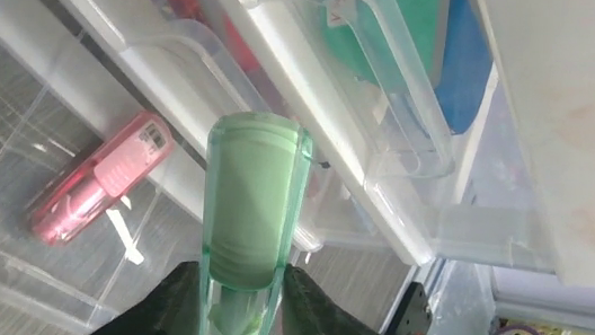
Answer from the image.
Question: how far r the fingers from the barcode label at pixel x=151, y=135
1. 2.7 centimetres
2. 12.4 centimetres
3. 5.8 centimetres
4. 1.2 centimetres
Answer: 2

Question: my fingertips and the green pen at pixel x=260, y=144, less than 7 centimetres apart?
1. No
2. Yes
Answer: 2

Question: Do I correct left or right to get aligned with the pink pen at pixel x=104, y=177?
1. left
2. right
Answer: 1

